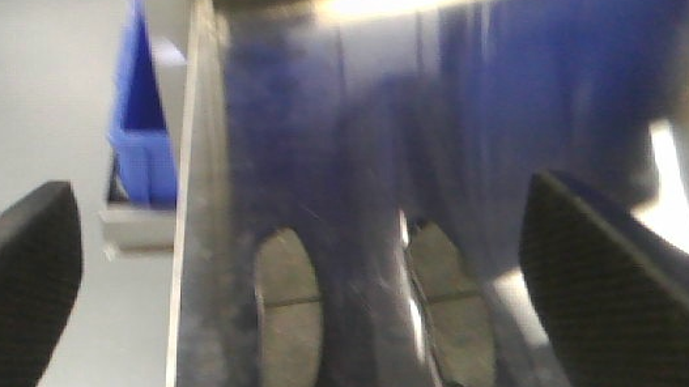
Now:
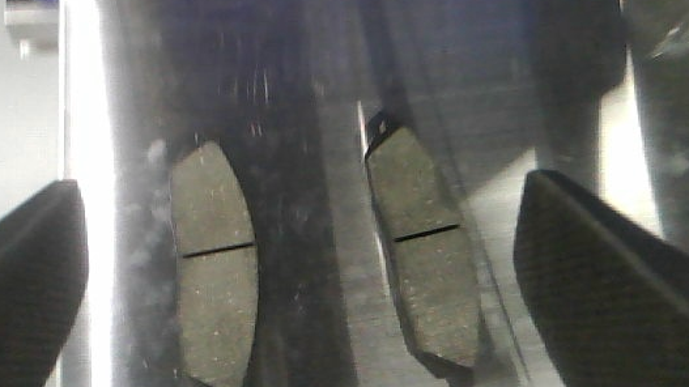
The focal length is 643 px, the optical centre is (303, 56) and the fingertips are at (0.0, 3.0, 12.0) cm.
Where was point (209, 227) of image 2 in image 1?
[286, 286]
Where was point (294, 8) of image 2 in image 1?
[351, 147]
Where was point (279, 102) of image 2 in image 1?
[339, 207]
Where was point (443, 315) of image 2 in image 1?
[466, 356]
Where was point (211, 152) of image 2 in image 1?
[289, 235]
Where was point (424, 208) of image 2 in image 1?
[449, 279]
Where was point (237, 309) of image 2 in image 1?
[306, 343]
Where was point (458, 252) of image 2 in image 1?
[478, 311]
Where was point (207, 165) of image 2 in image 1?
[285, 243]
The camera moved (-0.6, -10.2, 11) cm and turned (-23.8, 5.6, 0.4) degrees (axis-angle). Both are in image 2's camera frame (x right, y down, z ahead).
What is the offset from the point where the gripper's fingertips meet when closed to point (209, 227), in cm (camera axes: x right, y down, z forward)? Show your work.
Match in image 1: (286, 286)
Lens distortion: small
With the camera's turn undone = (286, 286) rotated by (23.8, -5.6, -0.4) degrees = (225, 10)
Disparity in y = 10 - 227 = -217 px
Pixels from centre = 10 - 56 = -46 px
Depth = (focal length · move down - pixels from centre · move ahead) / disparity = (643 · (-10.2) - (-46) · 11) / (-217) = (-6558.6 - (-506)) / (-217) = -6052.6 / (-217) = 27.9 cm
Right of the camera = (x - centre x) · depth / focal length = (209 - 303) · 27.9 / 643 = -4.1 cm
Down from the camera = (y - centre y) · depth / focal length = (227 - 56) · 27.9 / 643 = 7.4 cm
Offset = (right, down, depth) - fingertips = (-4.1, 7.4, 27.9) - (0.0, 3.0, 12.0) = (-4.1, 4.4, 15.9) cm
Between the fingers? no
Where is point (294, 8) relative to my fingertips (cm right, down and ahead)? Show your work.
Match in image 1: (351, 147)
Lens distortion: small
With the camera's turn undone = (351, 147) rotated by (23.8, -5.6, -0.4) degrees = (287, -126)
Disparity in y = -126 - 8 = -134 px
Pixels from centre = -126 - 56 = -182 px
Depth = (focal length · move down - pixels from centre · move ahead) / disparity = (643 · (-10.2) - (-182) · 11) / (-134) = (-6558.6 - (-2002)) / (-134) = -4556.6 / (-134) = 34.0 cm
Right of the camera = (x - centre x) · depth / focal length = (294 - 303) · 34.0 / 643 = -0.5 cm
Down from the camera = (y - centre y) · depth / focal length = (8 - 56) · 34.0 / 643 = -2.5 cm
Offset = (right, down, depth) - fingertips = (-0.5, -2.5, 34.0) - (0.0, 3.0, 12.0) = (-0.5, -5.5, 22.0) cm
Between the fingers? no
